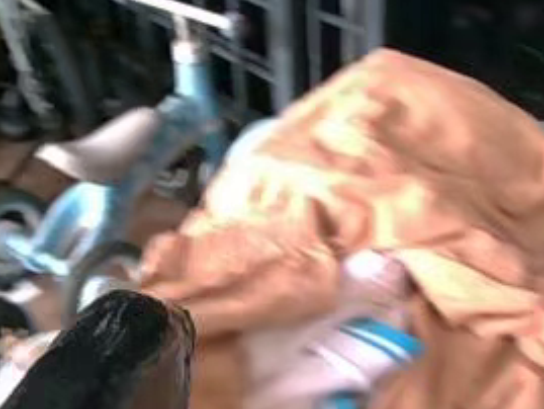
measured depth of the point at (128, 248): 127.0cm
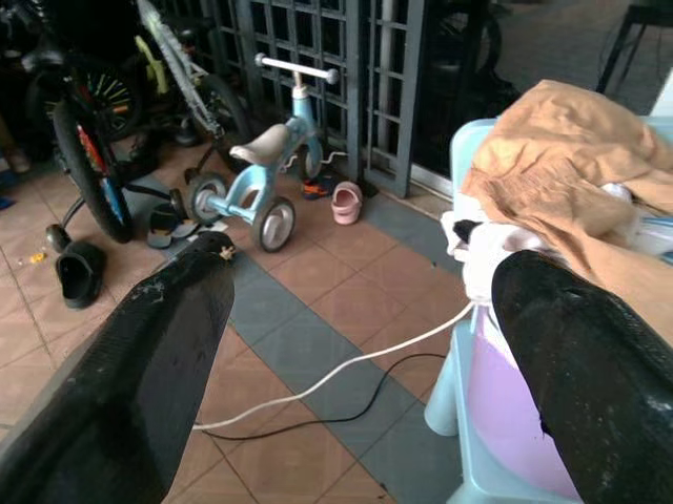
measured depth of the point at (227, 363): 102.4cm
